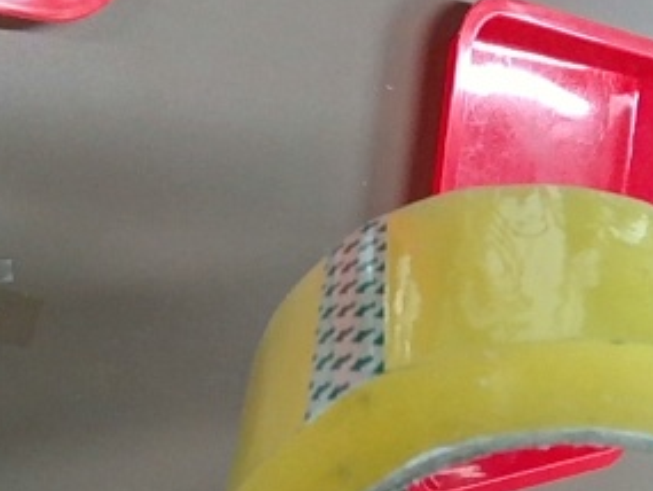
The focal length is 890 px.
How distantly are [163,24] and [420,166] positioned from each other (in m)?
0.202

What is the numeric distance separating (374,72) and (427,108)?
2.05 inches

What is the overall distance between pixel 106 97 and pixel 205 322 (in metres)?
0.133

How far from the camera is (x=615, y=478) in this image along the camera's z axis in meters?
0.792

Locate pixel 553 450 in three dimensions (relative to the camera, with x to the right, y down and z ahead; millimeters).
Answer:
(177, 160, 698)

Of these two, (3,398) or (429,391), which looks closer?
(429,391)

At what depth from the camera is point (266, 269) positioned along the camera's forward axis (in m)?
0.508

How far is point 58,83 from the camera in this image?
411 mm

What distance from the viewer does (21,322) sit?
420 mm

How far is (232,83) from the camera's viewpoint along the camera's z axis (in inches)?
18.60

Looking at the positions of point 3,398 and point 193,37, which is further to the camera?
point 193,37

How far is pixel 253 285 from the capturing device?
0.503 meters

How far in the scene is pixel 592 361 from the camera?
114 mm

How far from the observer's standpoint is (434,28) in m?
0.560

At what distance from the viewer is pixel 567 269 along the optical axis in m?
0.128

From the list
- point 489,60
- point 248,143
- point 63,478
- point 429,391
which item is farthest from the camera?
point 489,60

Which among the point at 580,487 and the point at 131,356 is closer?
the point at 131,356

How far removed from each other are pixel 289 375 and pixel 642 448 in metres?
0.052

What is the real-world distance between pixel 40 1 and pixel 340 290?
28.2 centimetres

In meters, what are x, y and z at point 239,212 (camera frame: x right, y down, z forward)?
(-0.048, -0.019, 0.488)

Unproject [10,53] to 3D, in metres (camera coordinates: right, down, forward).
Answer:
(-0.142, -0.086, 0.395)

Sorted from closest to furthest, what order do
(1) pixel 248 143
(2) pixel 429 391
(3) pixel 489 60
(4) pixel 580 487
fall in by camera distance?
(2) pixel 429 391 → (1) pixel 248 143 → (3) pixel 489 60 → (4) pixel 580 487

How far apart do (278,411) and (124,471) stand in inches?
14.27
